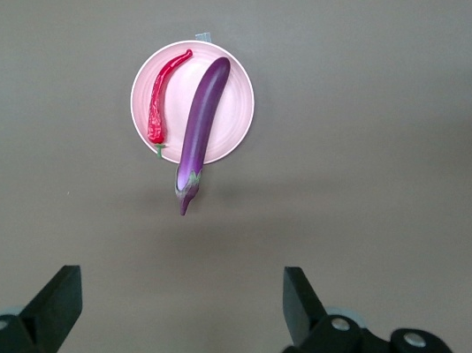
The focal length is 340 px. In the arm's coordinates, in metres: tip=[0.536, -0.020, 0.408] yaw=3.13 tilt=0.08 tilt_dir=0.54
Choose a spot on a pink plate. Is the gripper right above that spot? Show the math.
Pink plate: pixel (234, 112)
Spot straight below the gripper: (216, 151)
Offset right in the picture ≈ 0.030 m
Offset up in the picture ≈ 0.062 m
Picture right, in the arm's axes = (cos(yaw), sin(yaw)) = (cos(3.13), sin(3.13)) = (-1.000, 0.012)
Picture up, in the arm's axes = (-sin(yaw), cos(yaw)) = (-0.012, -1.000)
Move = offset right × picture right + offset up × picture up = 0.030 × (-1.000, 0.012) + 0.062 × (-0.012, -1.000) = (-0.031, -0.062) m
Target = tip + move = (0.536, -0.020) + (-0.031, -0.062) = (0.505, -0.082) m
Distance to move = √((-0.031)² + (-0.062)²) = 0.069 m
Lined up (within 0.02 m)? 0.069 ≥ 0.02, so no
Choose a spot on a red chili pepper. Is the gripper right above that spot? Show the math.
Red chili pepper: pixel (156, 123)
Spot straight below the gripper: (216, 151)
Offset right in the picture ≈ -0.095 m
Offset up in the picture ≈ 0.046 m
Picture right, in the arm's axes = (cos(yaw), sin(yaw)) = (cos(3.13), sin(3.13)) = (-1.000, 0.012)
Picture up, in the arm's axes = (-sin(yaw), cos(yaw)) = (-0.012, -1.000)
Move = offset right × picture right + offset up × picture up = -0.095 × (-1.000, 0.012) + 0.046 × (-0.012, -1.000) = (0.094, -0.047) m
Target = tip + move = (0.536, -0.020) + (0.094, -0.047) = (0.630, -0.067) m
Distance to move = √(0.094² + (-0.047)²) = 0.105 m
Lined up (within 0.02 m)? 0.105 ≥ 0.02, so no
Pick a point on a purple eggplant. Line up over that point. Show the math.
Purple eggplant: pixel (209, 92)
Spot straight below the gripper: (216, 151)
Offset right in the picture ≈ -0.008 m
Offset up in the picture ≈ 0.095 m
Picture right, in the arm's axes = (cos(yaw), sin(yaw)) = (cos(3.13), sin(3.13)) = (-1.000, 0.012)
Picture up, in the arm's axes = (-sin(yaw), cos(yaw)) = (-0.012, -1.000)
Move = offset right × picture right + offset up × picture up = -0.008 × (-1.000, 0.012) + 0.095 × (-0.012, -1.000) = (0.007, -0.095) m
Target = tip + move = (0.536, -0.020) + (0.007, -0.095) = (0.543, -0.115) m
Distance to move = √(0.007² + (-0.095)²) = 0.095 m
Lined up before moving (within 0.02 m)? 0.095 ≥ 0.02, so no
